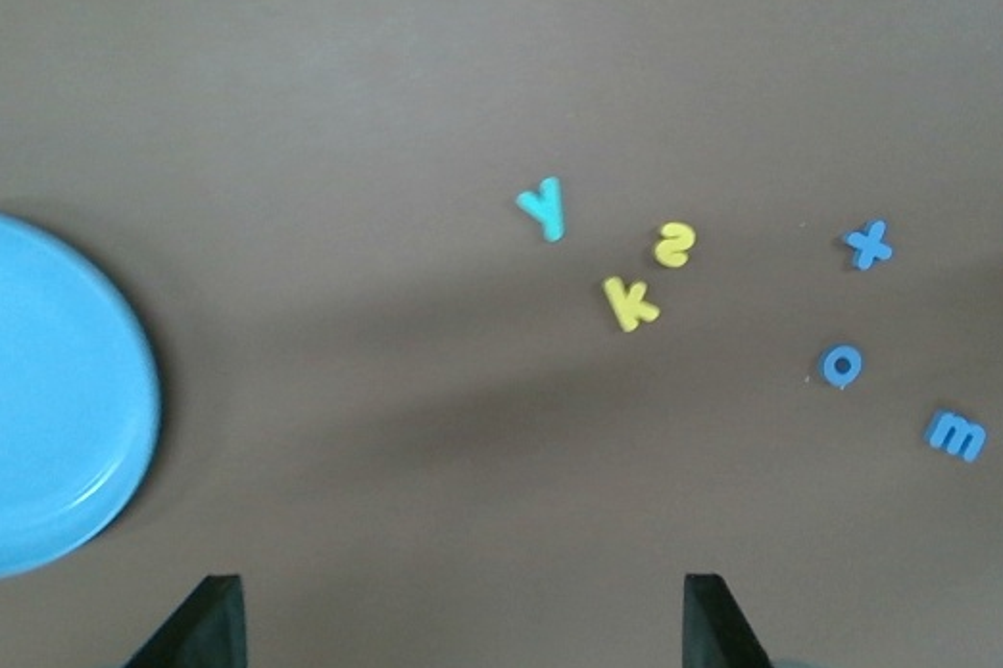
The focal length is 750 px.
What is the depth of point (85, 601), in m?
0.430
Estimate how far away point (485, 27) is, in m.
0.398
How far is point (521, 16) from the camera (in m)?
0.399
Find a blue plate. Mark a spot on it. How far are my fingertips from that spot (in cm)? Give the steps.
Where the fingertips would meet: at (466, 590), depth: about 16.4 cm
Blue plate: at (27, 402), depth: about 39.8 cm
Ahead = object depth - fingertip depth = 39.8 - 16.4 = 23.4 cm
Right of the fingertips: about -25.2 cm
Down from the fingertips: about -1.2 cm
Total distance = sqrt(ahead^2 + right^2 + down^2) = sqrt(23.4^2 + (-25.2)^2 + (-1.2)^2) = 34.4 cm
